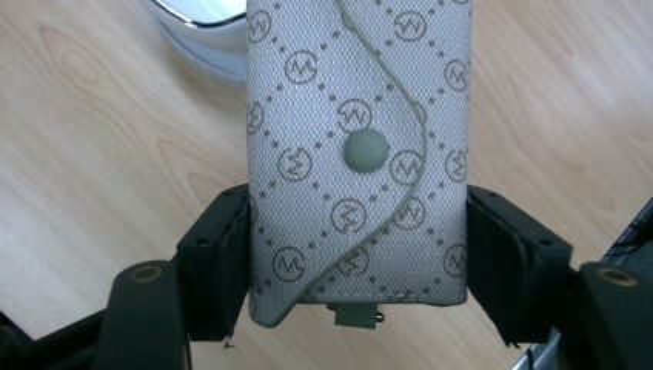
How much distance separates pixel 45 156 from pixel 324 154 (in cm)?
21.3

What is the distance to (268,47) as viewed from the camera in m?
0.077

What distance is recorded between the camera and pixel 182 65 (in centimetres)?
21.9

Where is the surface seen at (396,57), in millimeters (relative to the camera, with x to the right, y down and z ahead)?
(16, -29, 76)

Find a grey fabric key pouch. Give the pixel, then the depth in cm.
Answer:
(358, 154), 7.6 cm

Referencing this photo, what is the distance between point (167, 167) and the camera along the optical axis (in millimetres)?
215

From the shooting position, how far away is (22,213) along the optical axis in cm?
20.0

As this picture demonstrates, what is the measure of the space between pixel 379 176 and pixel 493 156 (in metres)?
0.214

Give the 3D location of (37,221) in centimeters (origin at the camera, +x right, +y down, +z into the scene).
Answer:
(-17.5, 2.2, 20.1)

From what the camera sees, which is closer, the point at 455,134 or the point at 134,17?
the point at 455,134

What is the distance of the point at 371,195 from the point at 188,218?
172mm

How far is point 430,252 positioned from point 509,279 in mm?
17

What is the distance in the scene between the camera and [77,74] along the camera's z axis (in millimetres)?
208

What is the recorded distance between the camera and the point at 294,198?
7.8cm

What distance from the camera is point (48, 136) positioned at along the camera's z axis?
0.670ft

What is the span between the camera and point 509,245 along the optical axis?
6.9 centimetres

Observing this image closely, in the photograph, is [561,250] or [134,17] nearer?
[561,250]
